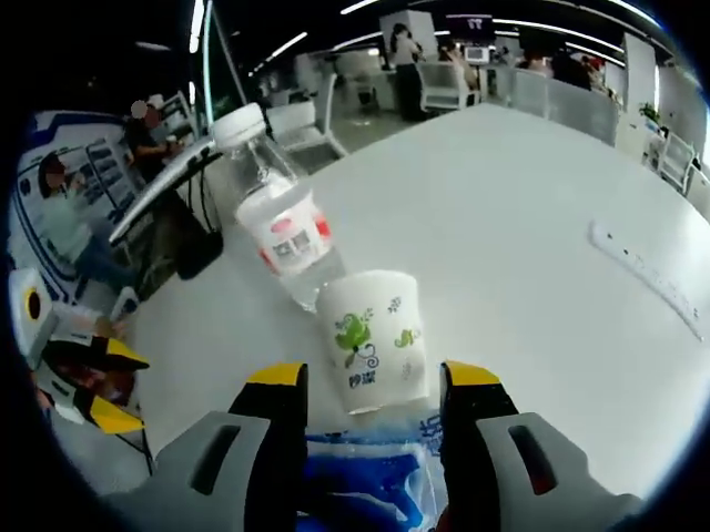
Width across the tipped paper cup, please.
To fit around the tipped paper cup, the fingers should spread 57 mm.
What's the distance to the tipped paper cup from the camera position?
The range from the camera to the tipped paper cup is 123 mm.
